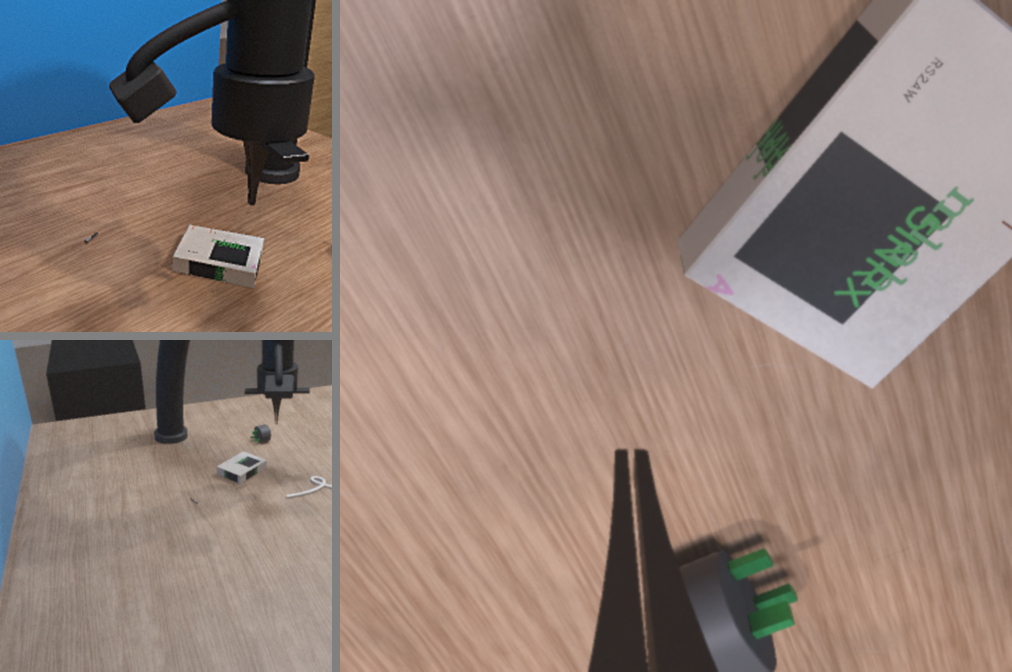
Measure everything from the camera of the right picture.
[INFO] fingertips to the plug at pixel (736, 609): 0.185 m.
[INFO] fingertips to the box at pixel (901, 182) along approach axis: 0.098 m.
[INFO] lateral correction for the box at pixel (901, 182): Right 0.074 m.
